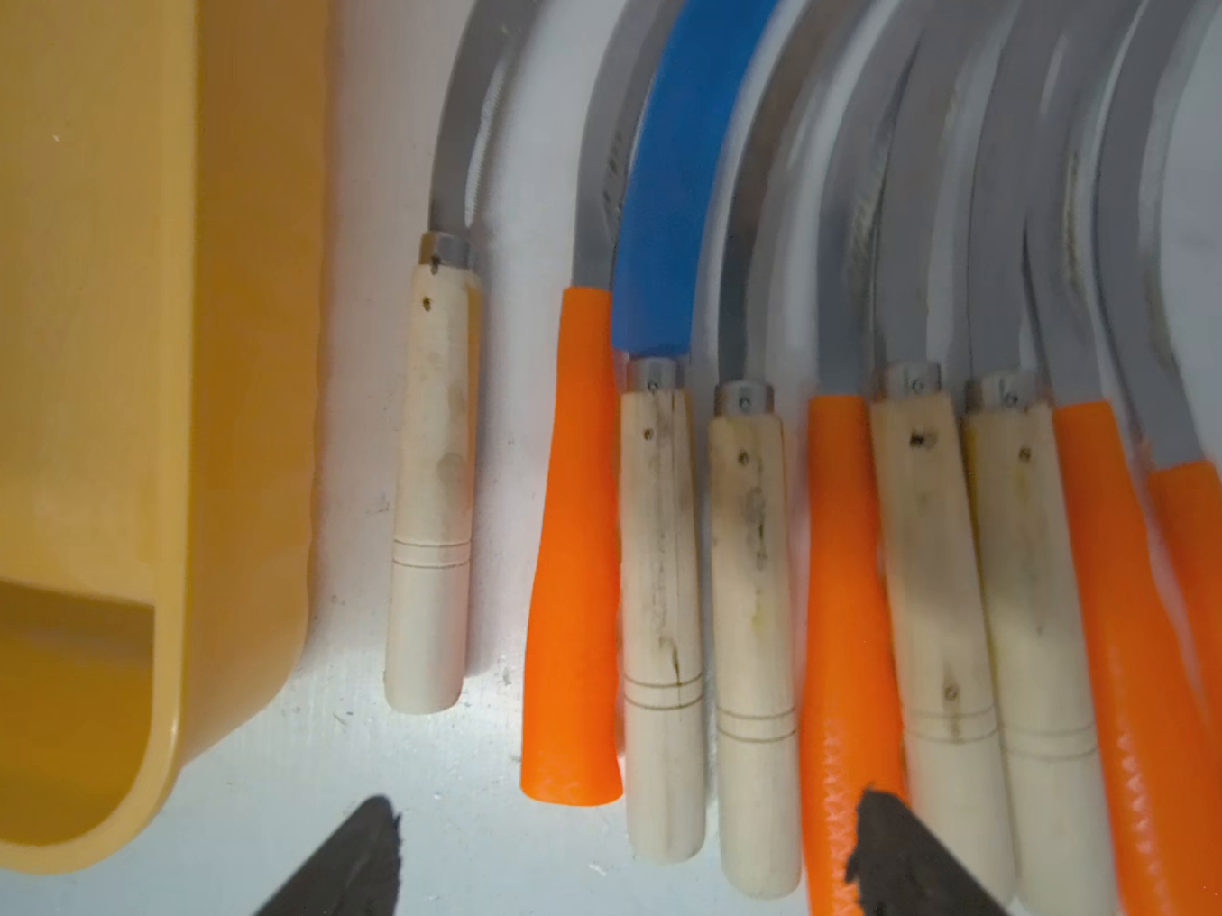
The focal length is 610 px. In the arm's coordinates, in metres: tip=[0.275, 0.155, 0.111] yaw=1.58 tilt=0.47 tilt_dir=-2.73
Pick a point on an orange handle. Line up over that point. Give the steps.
Orange handle: pixel (572, 774)
Where the gripper would land: (638, 651)
Offset right in the picture ≈ -0.018 m
Offset up in the picture ≈ -0.034 m
Picture right, in the arm's axes = (cos(yaw), sin(yaw)) = (cos(1.58), sin(1.58)) = (-0.009, 1.000)
Picture up, in the arm's axes = (-sin(yaw), cos(yaw)) = (-1.000, -0.009)
Move = offset right × picture right + offset up × picture up = -0.018 × (-0.009, 1.000) + (-0.034) × (-1.000, -0.009) = (0.034, -0.018) m
New position = tip + move = (0.275, 0.155) + (0.034, -0.018) = (0.309, 0.137) m
Distance to move = √(0.034² + (-0.018)²) = 0.038 m
Lined up already (within 0.02 m)? 0.038 ≥ 0.02, so no
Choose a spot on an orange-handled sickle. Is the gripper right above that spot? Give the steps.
Orange-handled sickle: pixel (849, 687)
Where the gripper would land: (638, 651)
Offset right in the picture ≈ 0.055 m
Offset up in the picture ≈ -0.006 m
Picture right, in the arm's axes = (cos(yaw), sin(yaw)) = (cos(1.58), sin(1.58)) = (-0.009, 1.000)
Picture up, in the arm's axes = (-sin(yaw), cos(yaw)) = (-1.000, -0.009)
Move = offset right × picture right + offset up × picture up = 0.055 × (-0.009, 1.000) + (-0.006) × (-1.000, -0.009) = (0.006, 0.055) m
New position = tip + move = (0.275, 0.155) + (0.006, 0.055) = (0.281, 0.210) m
Distance to move = √(0.006² + 0.055²) = 0.055 m
Lined up (within 0.02 m)? 0.055 ≥ 0.02, so no
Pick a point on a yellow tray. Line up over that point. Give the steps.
Yellow tray: pixel (6, 165)
Where the gripper would land: (638, 651)
Offset right in the picture ≈ -0.217 m
Offset up in the picture ≈ 0.142 m
Picture right, in the arm's axes = (cos(yaw), sin(yaw)) = (cos(1.58), sin(1.58)) = (-0.009, 1.000)
Picture up, in the arm's axes = (-sin(yaw), cos(yaw)) = (-1.000, -0.009)
Move = offset right × picture right + offset up × picture up = -0.217 × (-0.009, 1.000) + 0.142 × (-1.000, -0.009) = (-0.140, -0.218) m
New position = tip + move = (0.275, 0.155) + (-0.140, -0.218) = (0.135, -0.063) m
Distance to move = √((-0.140)² + (-0.218)²) = 0.259 m
Lined up already (within 0.02 m)? 0.259 ≥ 0.02, so no
